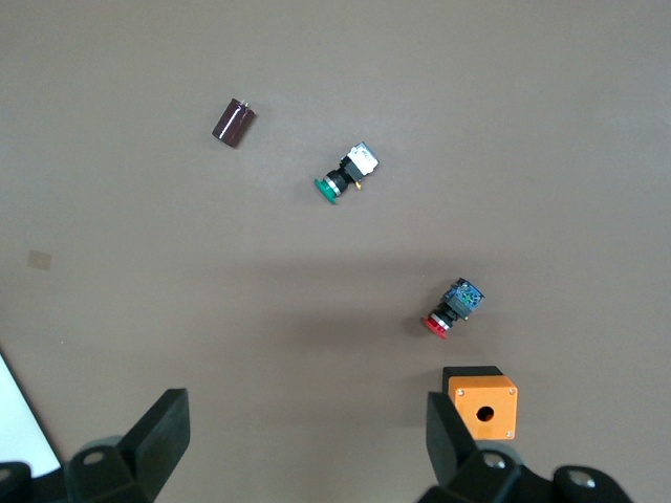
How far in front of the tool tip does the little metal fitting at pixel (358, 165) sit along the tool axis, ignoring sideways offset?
Around 13.5 inches forward.
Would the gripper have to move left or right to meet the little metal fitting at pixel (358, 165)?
Right, judging by the image.
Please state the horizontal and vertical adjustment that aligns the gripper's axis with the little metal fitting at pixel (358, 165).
Move the gripper 1.5 inches right and 5.0 inches up.
